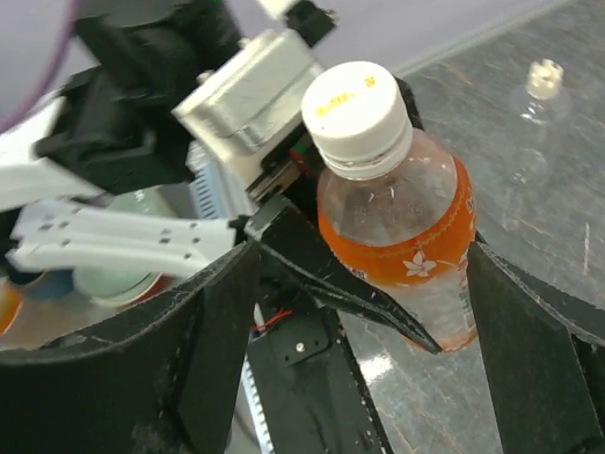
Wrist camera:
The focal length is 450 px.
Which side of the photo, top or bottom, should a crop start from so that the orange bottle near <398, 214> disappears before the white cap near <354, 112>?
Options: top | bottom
bottom
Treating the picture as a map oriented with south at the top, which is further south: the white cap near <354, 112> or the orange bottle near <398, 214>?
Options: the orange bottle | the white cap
the white cap
